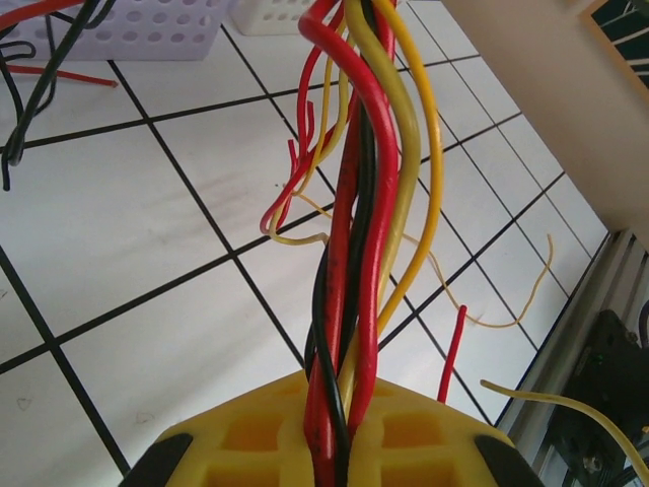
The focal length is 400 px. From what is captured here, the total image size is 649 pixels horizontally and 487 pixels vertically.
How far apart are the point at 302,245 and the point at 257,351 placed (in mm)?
78

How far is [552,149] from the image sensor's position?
1.956 ft

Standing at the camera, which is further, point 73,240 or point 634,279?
point 634,279

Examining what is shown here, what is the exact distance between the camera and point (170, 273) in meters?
0.217

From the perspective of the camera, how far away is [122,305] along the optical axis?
19.8 cm

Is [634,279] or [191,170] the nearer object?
[191,170]

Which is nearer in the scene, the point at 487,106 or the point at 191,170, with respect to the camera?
the point at 191,170

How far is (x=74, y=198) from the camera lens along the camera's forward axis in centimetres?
20.7

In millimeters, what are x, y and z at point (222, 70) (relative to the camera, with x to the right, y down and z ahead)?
(-74, -130, 297)

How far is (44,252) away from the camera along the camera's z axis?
0.624ft

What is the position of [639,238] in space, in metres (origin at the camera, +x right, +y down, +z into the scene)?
(0.458, -0.010, 0.573)

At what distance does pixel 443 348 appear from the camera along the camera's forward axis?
11.65 inches

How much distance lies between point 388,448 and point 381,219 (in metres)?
0.035

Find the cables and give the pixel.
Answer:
(346, 203)

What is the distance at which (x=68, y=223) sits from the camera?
20.1cm

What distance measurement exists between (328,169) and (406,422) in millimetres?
256

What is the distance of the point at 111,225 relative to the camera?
211 mm

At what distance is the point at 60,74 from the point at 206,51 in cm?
9.5
